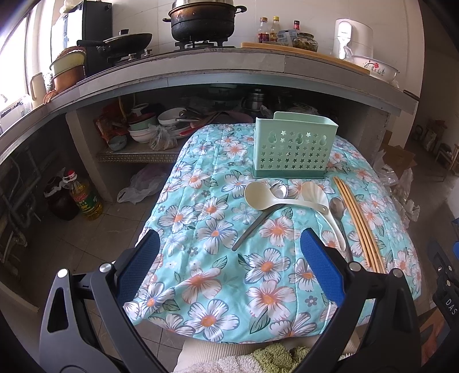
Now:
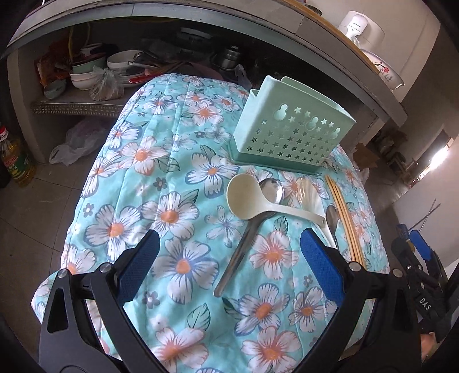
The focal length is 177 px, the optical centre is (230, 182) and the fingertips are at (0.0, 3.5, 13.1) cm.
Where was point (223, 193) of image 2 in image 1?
[244, 195]
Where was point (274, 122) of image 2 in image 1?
[271, 145]
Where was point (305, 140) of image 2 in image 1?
[300, 152]
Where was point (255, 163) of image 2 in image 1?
[269, 176]
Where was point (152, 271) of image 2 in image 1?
[196, 235]
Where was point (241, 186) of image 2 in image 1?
[255, 190]
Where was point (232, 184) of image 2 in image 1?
[247, 189]
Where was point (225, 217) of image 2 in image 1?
[246, 209]
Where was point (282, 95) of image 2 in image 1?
[269, 127]
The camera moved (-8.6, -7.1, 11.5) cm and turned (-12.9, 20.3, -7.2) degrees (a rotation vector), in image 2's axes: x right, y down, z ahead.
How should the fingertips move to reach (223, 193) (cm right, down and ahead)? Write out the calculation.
Same point in image 1: (244, 195)
Lens distortion: small
With the camera's turn undone = (244, 195) rotated by (12.9, -20.3, 7.2) degrees = (180, 152)
Disparity in x = 180 - 223 = -43 px
Pixels from centre = 180 - 230 = -50 px
Depth = (focal length * move right - pixels from centre * move ahead) / disparity = (177 * (-8.6) - (-50) * 11.5) / (-43) = (-1522.2 - (-575)) / (-43) = -947.2 / (-43) = 22.0 cm
Right of the camera = (x - centre x) * depth / focal length = (223 - 230) * 22.0 / 177 = -0.9 cm
Down from the camera = (y - centre y) * depth / focal length = (193 - 182) * 22.0 / 177 = 1.4 cm
From the fingertips = (right, down, depth) - fingertips = (-0.9, 1.4, 22.0) - (0.0, 3.5, 13.1) = (-0.9, -2.1, 8.9) cm
Between the fingers? no
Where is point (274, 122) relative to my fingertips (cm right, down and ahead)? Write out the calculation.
Same point in image 1: (271, 145)
Lens distortion: small
With the camera's turn undone = (271, 145) rotated by (12.9, -20.3, 7.2) degrees = (215, 104)
Disparity in x = 215 - 274 = -59 px
Pixels from centre = 215 - 230 = -15 px
Depth = (focal length * move right - pixels from centre * move ahead) / disparity = (177 * (-8.6) - (-15) * 11.5) / (-59) = (-1522.2 - (-172.5)) / (-59) = -1349.7 / (-59) = 22.9 cm
Right of the camera: about 6.0 cm
Down from the camera: about -8.3 cm
From the fingertips = (right, down, depth) - fingertips = (6.0, -8.3, 22.9) - (0.0, 3.5, 13.1) = (6.0, -11.8, 9.8) cm
Between the fingers? no
